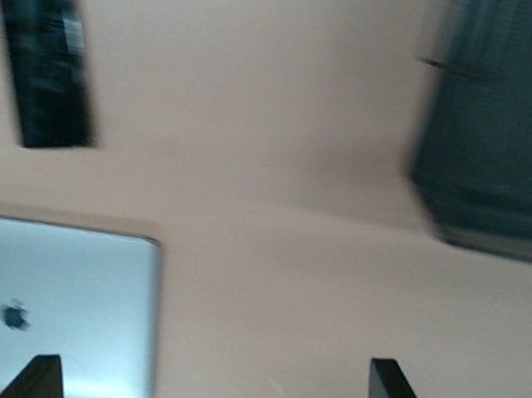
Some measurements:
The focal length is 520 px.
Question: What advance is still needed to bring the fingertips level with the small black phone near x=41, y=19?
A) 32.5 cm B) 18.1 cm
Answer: A

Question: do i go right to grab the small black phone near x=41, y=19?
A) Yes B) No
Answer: B

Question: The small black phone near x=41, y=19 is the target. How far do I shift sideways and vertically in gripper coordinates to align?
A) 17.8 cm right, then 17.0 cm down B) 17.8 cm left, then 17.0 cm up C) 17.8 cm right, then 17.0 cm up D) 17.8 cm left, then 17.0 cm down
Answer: B

